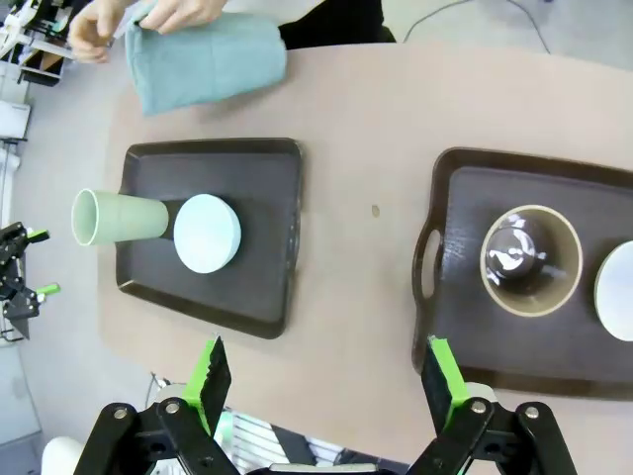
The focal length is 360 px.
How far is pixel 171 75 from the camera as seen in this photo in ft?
1.354

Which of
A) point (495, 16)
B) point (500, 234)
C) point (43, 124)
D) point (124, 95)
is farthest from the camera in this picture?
point (43, 124)

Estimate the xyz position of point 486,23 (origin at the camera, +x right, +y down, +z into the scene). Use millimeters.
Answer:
(670, -853, 1056)

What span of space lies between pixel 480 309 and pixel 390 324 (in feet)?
0.404

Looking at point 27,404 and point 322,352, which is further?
point 27,404

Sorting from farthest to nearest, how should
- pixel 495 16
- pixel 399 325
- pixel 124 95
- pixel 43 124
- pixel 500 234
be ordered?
pixel 43 124
pixel 495 16
pixel 124 95
pixel 399 325
pixel 500 234

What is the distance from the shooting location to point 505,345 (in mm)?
392

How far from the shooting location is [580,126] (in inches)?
12.88

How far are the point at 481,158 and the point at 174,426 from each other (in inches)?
16.95

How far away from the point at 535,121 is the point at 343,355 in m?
0.411

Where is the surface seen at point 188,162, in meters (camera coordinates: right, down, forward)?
(-0.227, -0.163, 0.641)

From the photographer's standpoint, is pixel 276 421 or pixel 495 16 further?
pixel 495 16

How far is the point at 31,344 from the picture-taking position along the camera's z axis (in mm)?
2850

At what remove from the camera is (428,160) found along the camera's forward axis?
17.02 inches

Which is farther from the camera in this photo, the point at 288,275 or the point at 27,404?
the point at 27,404

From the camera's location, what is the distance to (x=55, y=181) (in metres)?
2.345

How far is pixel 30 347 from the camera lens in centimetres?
287.4

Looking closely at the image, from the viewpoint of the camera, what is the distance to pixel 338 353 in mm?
512

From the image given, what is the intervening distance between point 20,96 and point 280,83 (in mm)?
3857

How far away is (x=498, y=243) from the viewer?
1.262 feet

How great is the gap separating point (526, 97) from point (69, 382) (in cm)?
339.9

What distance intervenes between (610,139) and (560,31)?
3.494 feet

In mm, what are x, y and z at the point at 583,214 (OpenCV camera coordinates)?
(322, -41, 335)
